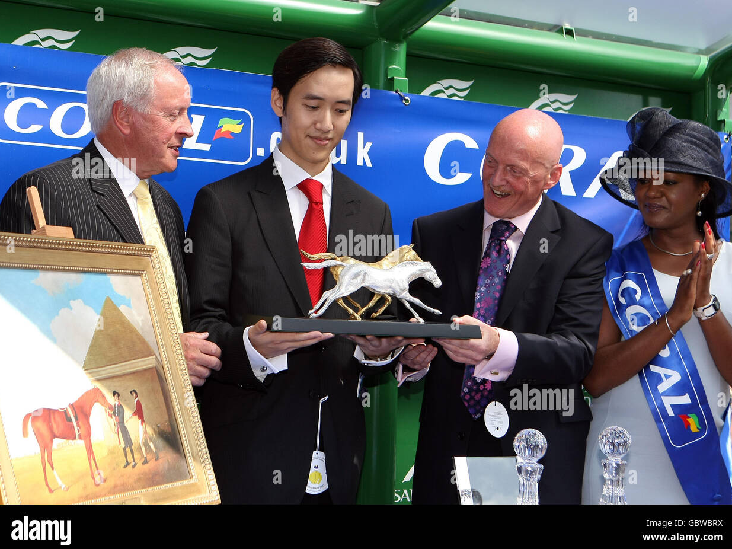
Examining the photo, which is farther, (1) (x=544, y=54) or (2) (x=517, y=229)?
(1) (x=544, y=54)

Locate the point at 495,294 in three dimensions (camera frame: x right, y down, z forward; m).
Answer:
(0.43, 0.07, 2.42)

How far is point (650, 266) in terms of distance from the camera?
2.58 meters

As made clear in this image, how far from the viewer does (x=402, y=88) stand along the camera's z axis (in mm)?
3491

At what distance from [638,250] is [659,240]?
0.29 feet

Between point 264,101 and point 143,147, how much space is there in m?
1.25

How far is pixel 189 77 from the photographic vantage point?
123 inches

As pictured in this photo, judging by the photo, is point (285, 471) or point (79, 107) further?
point (79, 107)

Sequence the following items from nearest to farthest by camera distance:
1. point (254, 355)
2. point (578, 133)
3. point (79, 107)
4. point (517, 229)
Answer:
point (254, 355) < point (517, 229) < point (79, 107) < point (578, 133)

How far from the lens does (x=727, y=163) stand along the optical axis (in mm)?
3827

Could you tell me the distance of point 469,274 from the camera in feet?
8.14

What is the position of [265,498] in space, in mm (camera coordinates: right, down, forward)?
(-295, 657, 2155)

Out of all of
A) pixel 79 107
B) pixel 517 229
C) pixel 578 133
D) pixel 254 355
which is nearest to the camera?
pixel 254 355

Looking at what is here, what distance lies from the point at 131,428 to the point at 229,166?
193 centimetres

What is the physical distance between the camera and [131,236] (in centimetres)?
200

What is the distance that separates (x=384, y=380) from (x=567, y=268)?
1.01 meters

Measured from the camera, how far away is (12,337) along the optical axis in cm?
140

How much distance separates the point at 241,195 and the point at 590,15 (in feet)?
7.91

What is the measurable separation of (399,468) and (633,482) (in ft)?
4.67

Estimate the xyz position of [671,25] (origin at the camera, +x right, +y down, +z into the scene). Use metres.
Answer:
(1.61, -1.31, 3.87)

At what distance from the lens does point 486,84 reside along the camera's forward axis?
4002 millimetres

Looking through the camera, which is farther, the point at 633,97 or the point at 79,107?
the point at 633,97

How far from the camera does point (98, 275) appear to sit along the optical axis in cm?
160
